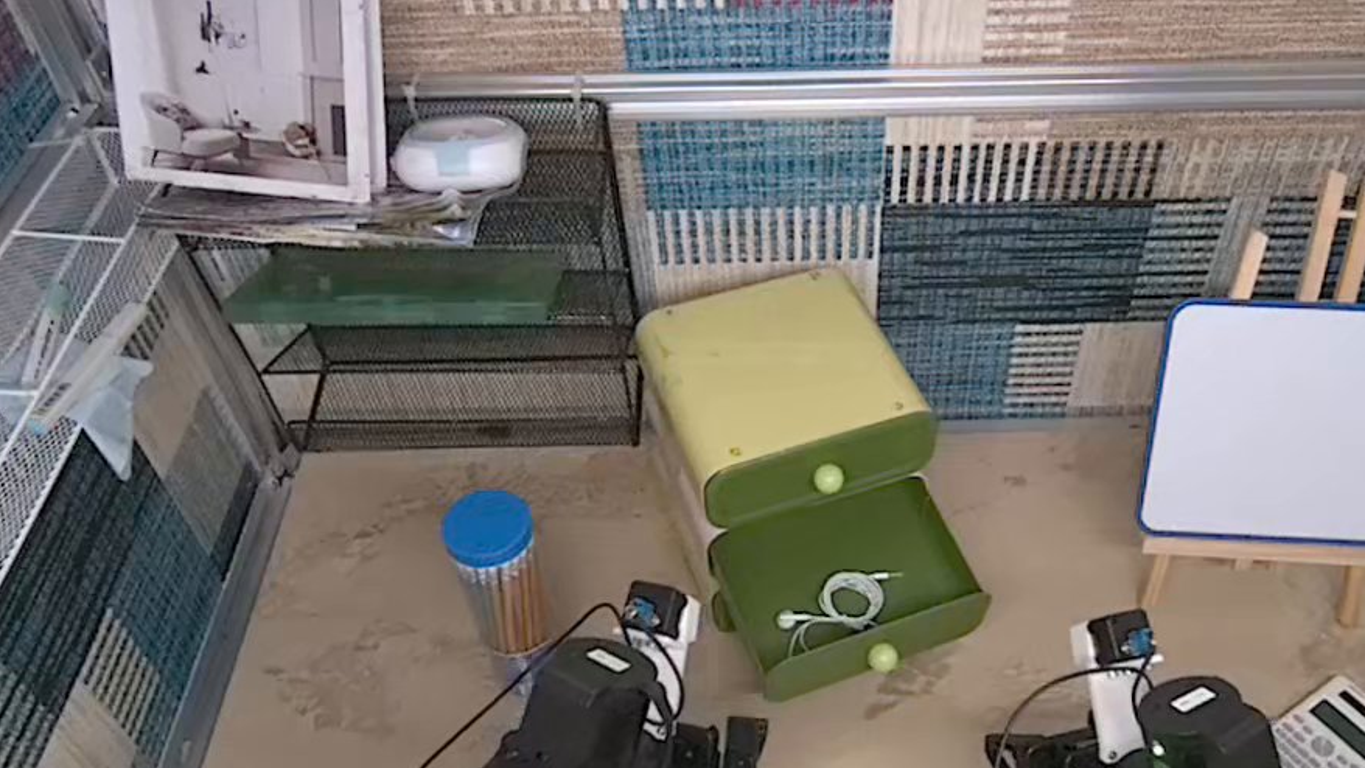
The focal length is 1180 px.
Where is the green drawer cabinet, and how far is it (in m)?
(796, 439), 0.924 m
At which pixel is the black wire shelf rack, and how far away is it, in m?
(521, 335), 1.165 m
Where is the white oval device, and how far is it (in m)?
(457, 154), 0.883 m
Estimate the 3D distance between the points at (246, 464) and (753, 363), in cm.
60.4
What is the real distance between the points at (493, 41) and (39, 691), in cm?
61.0
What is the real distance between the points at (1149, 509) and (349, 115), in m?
0.71
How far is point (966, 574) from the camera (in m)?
0.98
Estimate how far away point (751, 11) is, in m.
0.93
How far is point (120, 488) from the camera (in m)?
1.00
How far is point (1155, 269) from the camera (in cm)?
113.9
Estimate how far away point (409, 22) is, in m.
0.92
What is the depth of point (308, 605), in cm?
110.6
